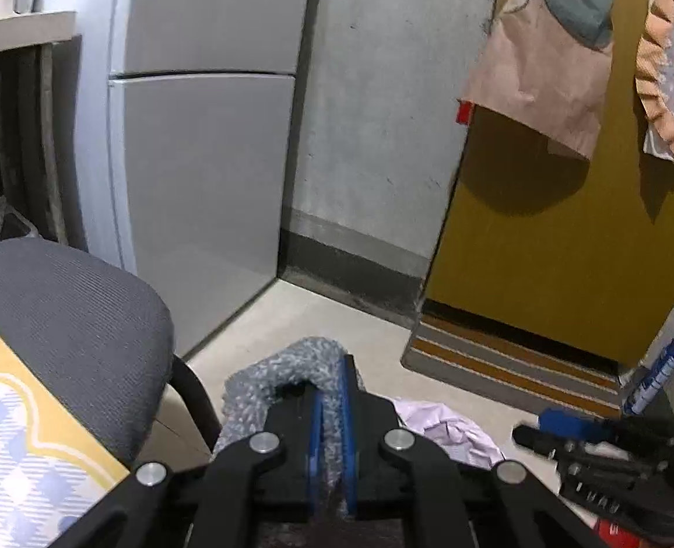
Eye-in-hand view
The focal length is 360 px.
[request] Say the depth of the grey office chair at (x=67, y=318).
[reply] ~18.9 cm
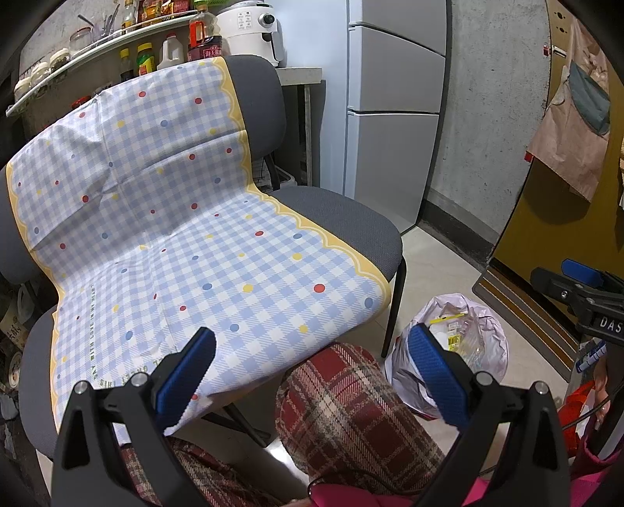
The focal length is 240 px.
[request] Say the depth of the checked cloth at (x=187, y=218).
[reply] ~48.3 cm
